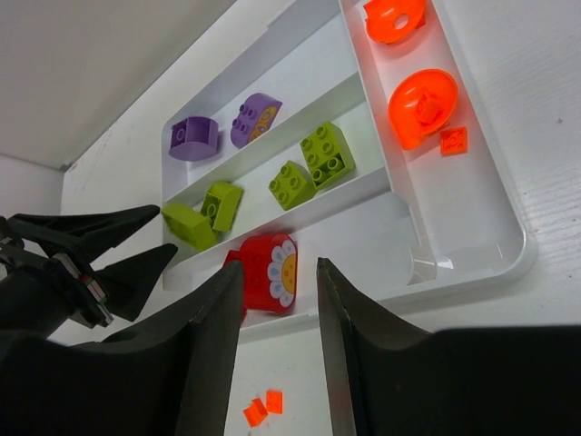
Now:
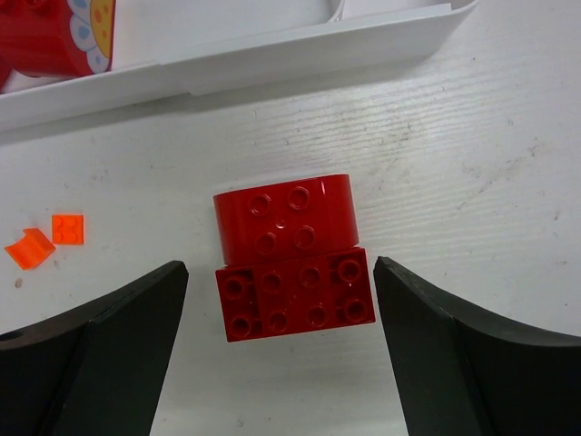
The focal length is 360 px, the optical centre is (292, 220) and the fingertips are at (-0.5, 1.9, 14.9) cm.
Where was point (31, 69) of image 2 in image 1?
[253, 308]
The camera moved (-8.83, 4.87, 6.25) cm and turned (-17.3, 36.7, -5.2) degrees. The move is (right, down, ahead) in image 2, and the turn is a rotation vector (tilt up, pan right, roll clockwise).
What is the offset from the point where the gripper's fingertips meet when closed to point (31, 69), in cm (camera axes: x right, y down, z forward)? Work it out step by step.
In image 1: (253, 308)
Lens distortion: small
With the camera's turn undone = (253, 308) rotated by (17.3, -36.7, 5.2) degrees = (-43, 186)
Parallax in y = 186 - 69 = 117 px
Pixels from centre = 186 - 220 = -34 px
Depth = (focal length · move down - pixels from centre · move ahead) / parallax = (360 · 4.87 - (-34) · 6.25) / 117 = (1753.2 - (-212.5)) / 117 = 1965.7 / 117 = 16.8 cm
Right of the camera ≈ -12.4 cm
Down from the camera ≈ -7.2 cm
Offset = (right, down, depth) - fingertips = (-12.4, -7.2, 16.8) - (-0.5, 1.9, 14.9) = (-11.9, -9.1, 1.9) cm
Between the fingers? no
